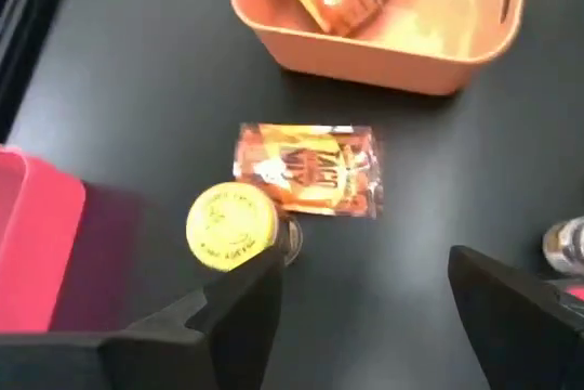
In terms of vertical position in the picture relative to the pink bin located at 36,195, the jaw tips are further down.
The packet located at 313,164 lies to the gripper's left.
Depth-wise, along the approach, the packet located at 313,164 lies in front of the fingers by 195 mm.
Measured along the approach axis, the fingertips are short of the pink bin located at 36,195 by 143 mm.
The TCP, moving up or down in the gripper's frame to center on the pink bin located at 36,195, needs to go 30 mm down.
